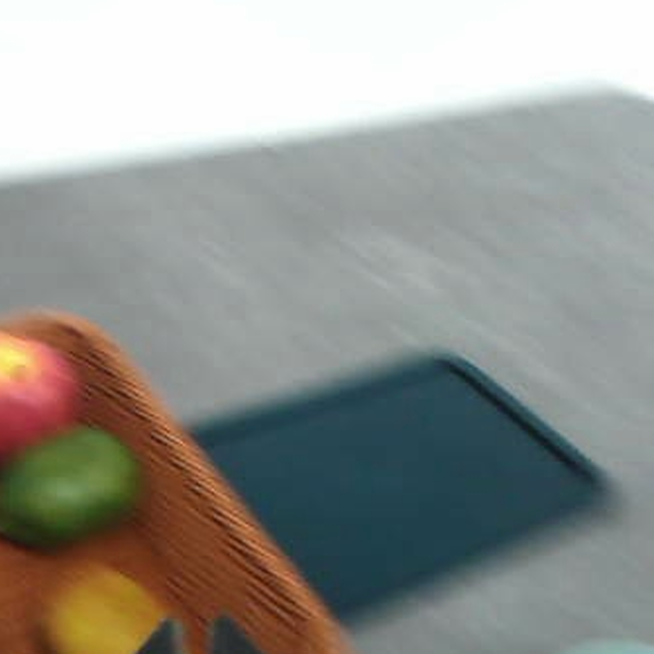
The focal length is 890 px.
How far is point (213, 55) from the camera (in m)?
0.837
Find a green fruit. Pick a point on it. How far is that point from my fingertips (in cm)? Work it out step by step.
Where the fingertips would meet: pixel (204, 645), depth: about 12.3 cm
Green fruit: pixel (71, 484), depth: about 44.6 cm
Forward = object depth - fingertip depth = 44.6 - 12.3 = 32.3 cm
Right of the fingertips: about -6.4 cm
Down from the fingertips: about -0.3 cm
Total distance = sqrt(forward^2 + right^2 + down^2) = sqrt(32.3^2 + (-6.4)^2 + (-0.3)^2) = 32.9 cm
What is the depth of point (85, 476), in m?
0.450
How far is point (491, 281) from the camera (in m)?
0.755
